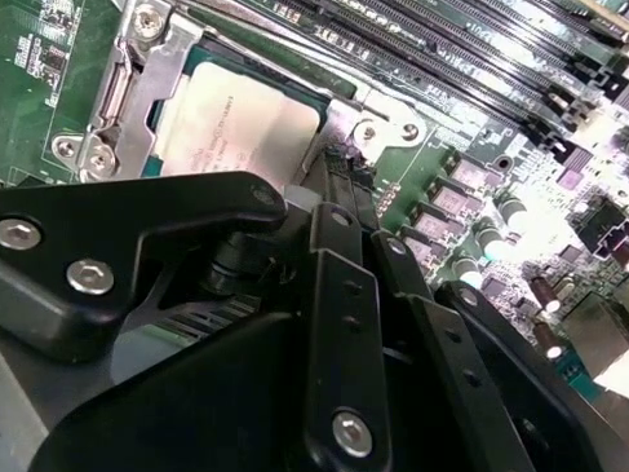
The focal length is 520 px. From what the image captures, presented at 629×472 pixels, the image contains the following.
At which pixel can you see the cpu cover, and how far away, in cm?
(141,64), 14.3 cm

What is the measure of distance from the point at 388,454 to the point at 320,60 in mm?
111

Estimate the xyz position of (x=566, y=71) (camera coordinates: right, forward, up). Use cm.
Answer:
(7.0, 14.2, 4.6)

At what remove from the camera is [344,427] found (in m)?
0.064

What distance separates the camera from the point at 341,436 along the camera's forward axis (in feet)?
0.205

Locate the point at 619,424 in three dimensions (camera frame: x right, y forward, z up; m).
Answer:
(0.107, 0.185, -0.066)

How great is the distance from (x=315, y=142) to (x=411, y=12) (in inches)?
1.76

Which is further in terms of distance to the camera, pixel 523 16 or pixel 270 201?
pixel 523 16

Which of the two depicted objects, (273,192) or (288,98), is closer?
(273,192)

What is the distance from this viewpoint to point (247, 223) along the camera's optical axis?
103 millimetres

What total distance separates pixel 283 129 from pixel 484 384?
0.092 metres

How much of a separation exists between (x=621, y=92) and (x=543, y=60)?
2.2 centimetres

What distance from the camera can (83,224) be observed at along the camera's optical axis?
0.078 metres

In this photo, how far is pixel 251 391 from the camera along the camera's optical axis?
7.1 cm

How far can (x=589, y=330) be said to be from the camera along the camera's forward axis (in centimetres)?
18.1

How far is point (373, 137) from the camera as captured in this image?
15.4 centimetres

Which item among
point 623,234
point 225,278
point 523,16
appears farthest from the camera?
point 623,234

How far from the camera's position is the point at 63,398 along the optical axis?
0.066 metres

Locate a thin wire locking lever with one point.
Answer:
(247, 40)
